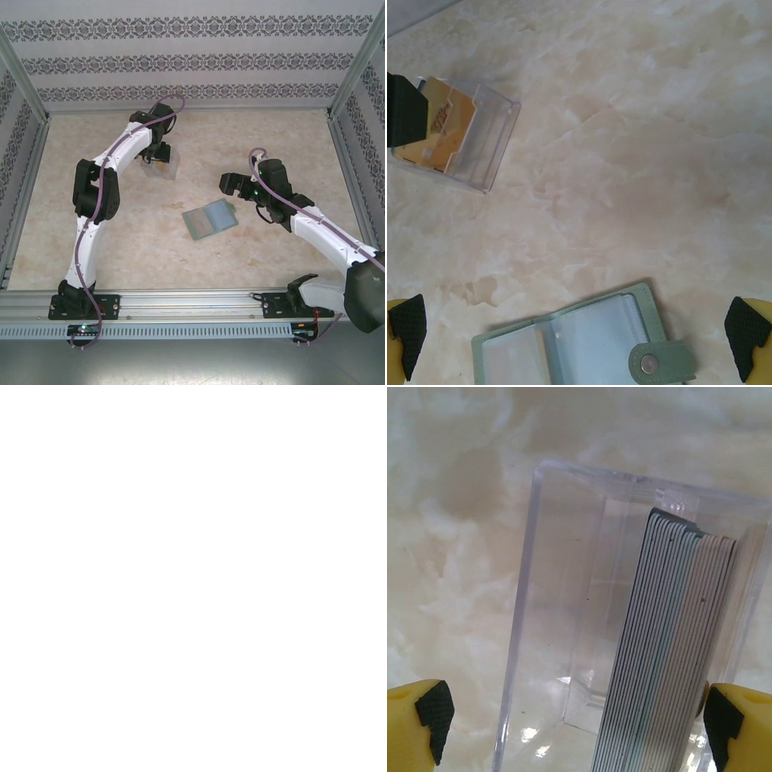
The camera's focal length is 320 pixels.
- horizontal and vertical fingertip correction for the card holder at <580, 341>: Right 5 mm, down 118 mm
- the card holder at <580, 341> distance from lens: 223 mm
- the orange-yellow card at <444, 125> side relative to gripper (left/right): Left
- the stand at <488, 148> left/right of gripper: Left
